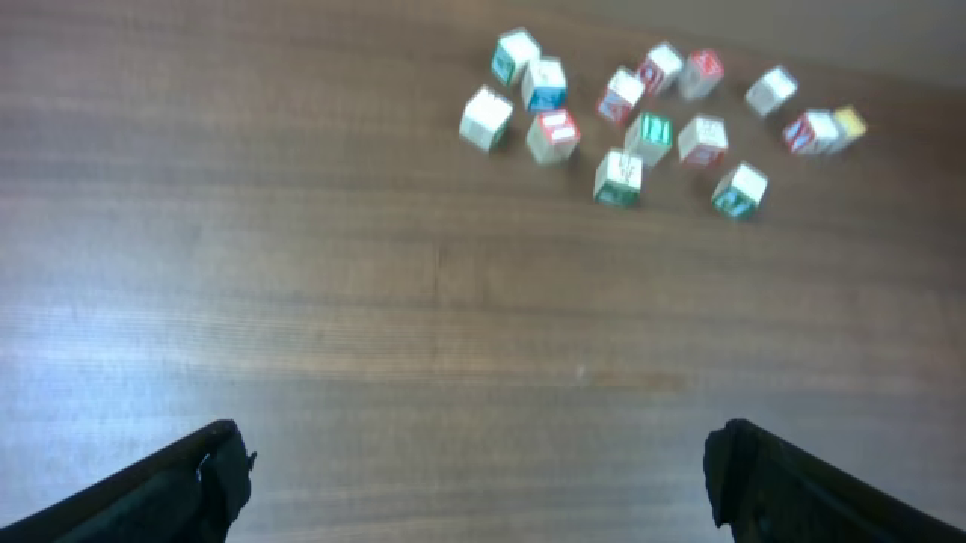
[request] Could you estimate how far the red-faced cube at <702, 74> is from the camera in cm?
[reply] The depth is 47.7 centimetres.
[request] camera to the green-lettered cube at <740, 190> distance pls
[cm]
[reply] I'd estimate 42.3 centimetres.
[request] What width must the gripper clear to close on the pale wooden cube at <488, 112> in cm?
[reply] Around 3.6 centimetres across.
